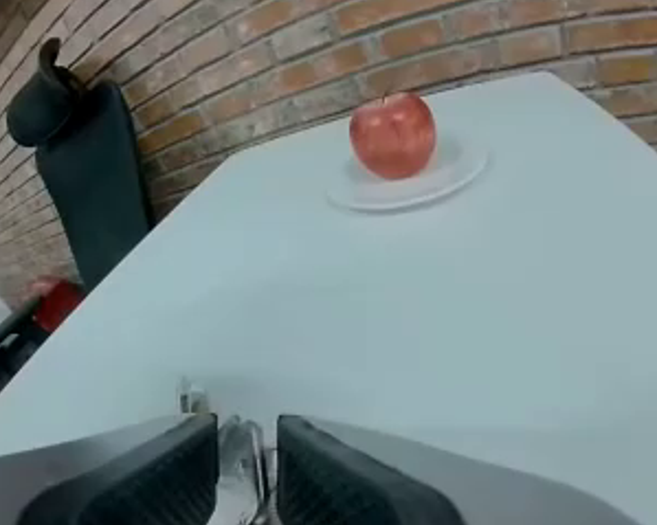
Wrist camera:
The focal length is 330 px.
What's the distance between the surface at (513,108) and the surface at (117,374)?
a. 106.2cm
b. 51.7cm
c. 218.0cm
b

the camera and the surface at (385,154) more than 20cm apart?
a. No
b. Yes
b

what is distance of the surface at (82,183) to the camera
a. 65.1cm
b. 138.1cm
a

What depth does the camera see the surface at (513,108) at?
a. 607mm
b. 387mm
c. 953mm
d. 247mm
b

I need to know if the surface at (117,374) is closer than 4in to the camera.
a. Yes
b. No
b

